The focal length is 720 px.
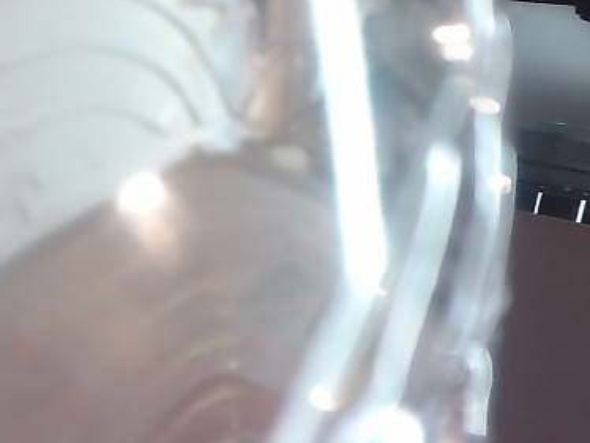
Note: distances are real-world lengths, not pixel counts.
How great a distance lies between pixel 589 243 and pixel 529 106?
0.116 meters

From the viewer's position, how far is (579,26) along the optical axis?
1.620 ft

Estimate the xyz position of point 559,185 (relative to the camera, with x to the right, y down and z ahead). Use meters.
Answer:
(0.197, -0.028, 0.544)

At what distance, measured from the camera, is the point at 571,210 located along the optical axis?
548mm

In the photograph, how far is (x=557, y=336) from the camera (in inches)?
23.46

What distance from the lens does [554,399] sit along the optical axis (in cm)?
62.1

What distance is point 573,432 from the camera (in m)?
0.629

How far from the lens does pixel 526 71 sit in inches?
20.42

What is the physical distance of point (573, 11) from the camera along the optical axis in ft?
1.611

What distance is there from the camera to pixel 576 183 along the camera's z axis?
0.539 meters

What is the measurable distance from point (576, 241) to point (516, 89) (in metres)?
0.128

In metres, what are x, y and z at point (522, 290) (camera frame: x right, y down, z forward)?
(0.183, 0.055, 0.590)

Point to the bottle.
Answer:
[78, 188]
